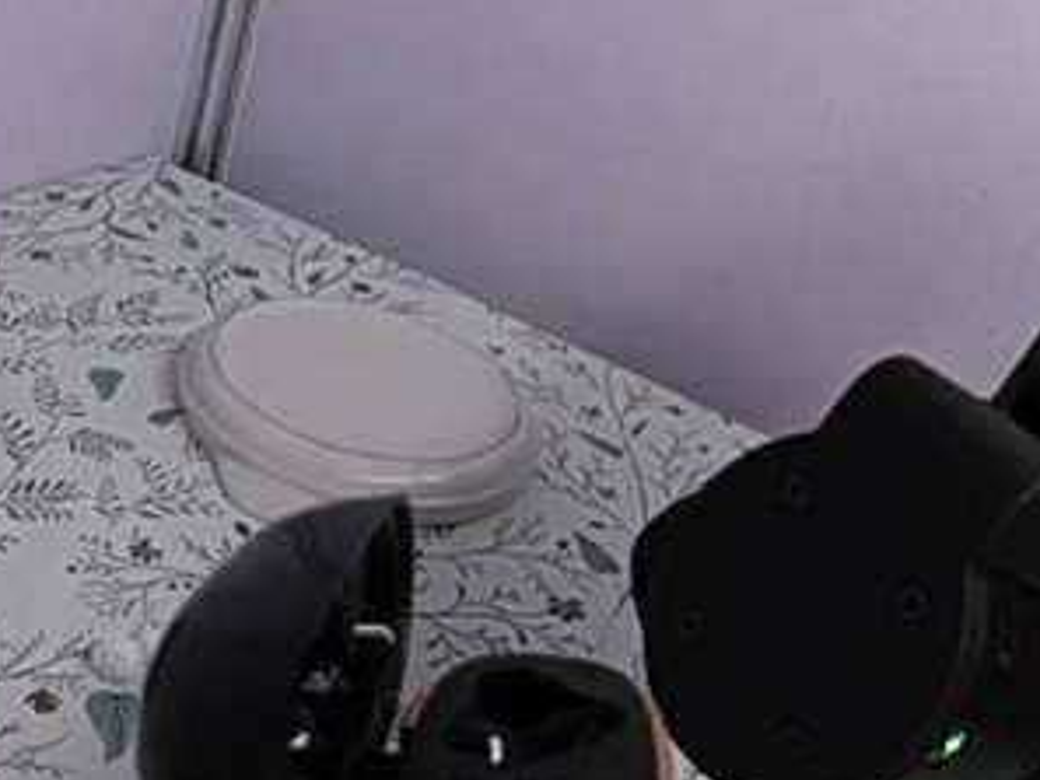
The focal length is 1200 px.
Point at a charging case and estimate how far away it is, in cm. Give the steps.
Position in the image: (320, 403)
Edges: (178, 404), (528, 418)
Size in pixels = √((528 - 178)² + (418 - 404)²) = 350 px
True size ≈ 17.2 cm
Distance from the camera = focal length · true size / size in pixels = 1200 · 17.2 / 350 = 59.0 cm
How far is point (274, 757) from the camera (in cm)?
7.5
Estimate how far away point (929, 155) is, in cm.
68.3
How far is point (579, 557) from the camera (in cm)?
55.0
